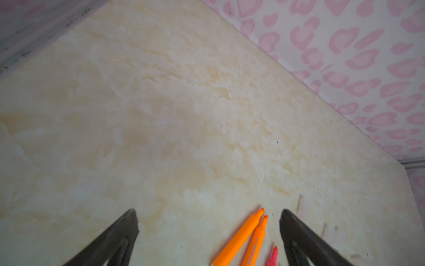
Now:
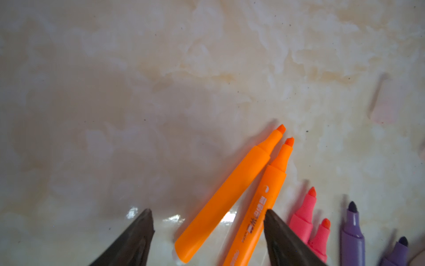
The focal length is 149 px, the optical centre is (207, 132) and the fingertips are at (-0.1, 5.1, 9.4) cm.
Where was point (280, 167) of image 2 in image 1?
[262, 228]
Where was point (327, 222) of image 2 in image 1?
out of view
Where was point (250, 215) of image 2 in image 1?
[249, 253]
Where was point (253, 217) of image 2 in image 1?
[250, 253]
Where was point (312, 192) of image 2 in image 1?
[276, 248]
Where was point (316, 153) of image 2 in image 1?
[276, 227]
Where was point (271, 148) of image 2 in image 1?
[259, 217]
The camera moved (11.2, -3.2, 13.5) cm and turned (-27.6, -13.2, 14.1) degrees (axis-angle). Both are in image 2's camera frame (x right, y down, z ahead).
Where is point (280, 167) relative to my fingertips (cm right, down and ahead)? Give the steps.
Match in image 1: (262, 228)
Lens distortion: small, but non-square pixels can throw off triangulation
Depth by eye: about 11.7 cm
Right of the camera: about 5.8 cm
Down from the camera: about 2.5 cm
From the fingertips = (right, down, depth) - fingertips = (5.8, 2.5, 11.7) - (-0.1, 5.1, 9.4) = (5.9, -2.6, 2.3) cm
If I closed now, would that point be between the fingertips? no
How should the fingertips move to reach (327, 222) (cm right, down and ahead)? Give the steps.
Match in image 1: out of view, so can't triangulate
Depth by eye: about 12.9 cm
Right of the camera: about 10.5 cm
Down from the camera: about 7.3 cm
From the fingertips = (right, down, depth) - fingertips = (10.5, 7.3, 12.9) - (-0.1, 5.1, 9.4) = (10.6, 2.2, 3.5) cm
If I closed now, would that point be between the fingertips? no
